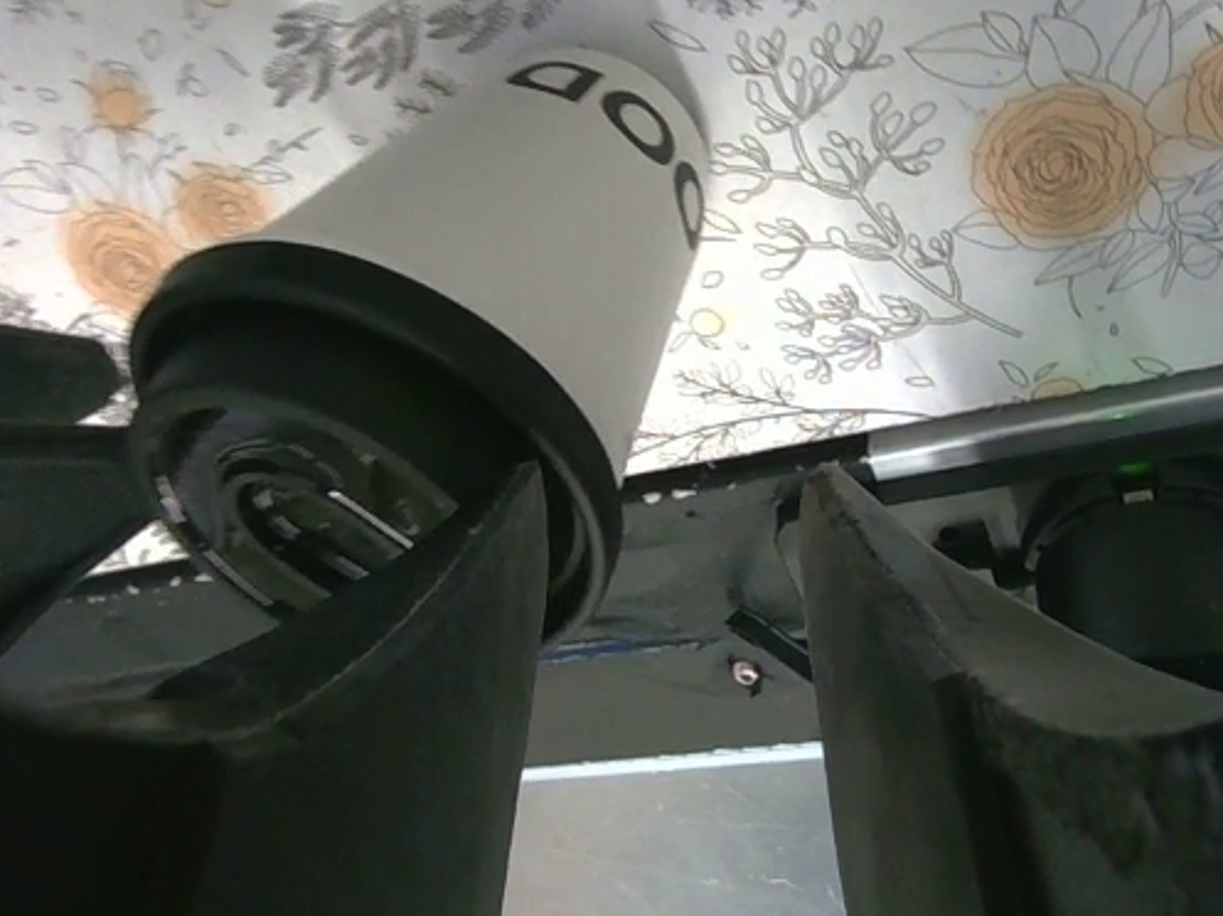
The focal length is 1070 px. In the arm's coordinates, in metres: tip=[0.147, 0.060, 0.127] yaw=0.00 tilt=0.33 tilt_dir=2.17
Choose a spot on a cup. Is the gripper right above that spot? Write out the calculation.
Cup: pixel (488, 277)
Spot straight below the gripper: (780, 130)
Offset right in the picture ≈ -0.031 m
Offset up in the picture ≈ 0.021 m (measured in the arm's xy plane; from this camera angle, the point appears below the landing spot)
Picture right, in the arm's axes = (cos(yaw), sin(yaw)) = (cos(0.00), sin(0.00)) = (1.000, 0.000)
Picture up, in the arm's axes = (-sin(yaw), cos(yaw)) = (0.000, 1.000)
Move = offset right · picture right + offset up · picture up = -0.031 · (1.000, 0.000) + 0.021 · (0.000, 1.000) = (-0.031, 0.021) m
Target = tip + move = (0.147, 0.060) + (-0.031, 0.021) = (0.116, 0.081) m
Length of the move = √((-0.031)² + 0.021²) = 0.037 m
Lined up (within 0.02 m)? 0.037 ≥ 0.02, so no
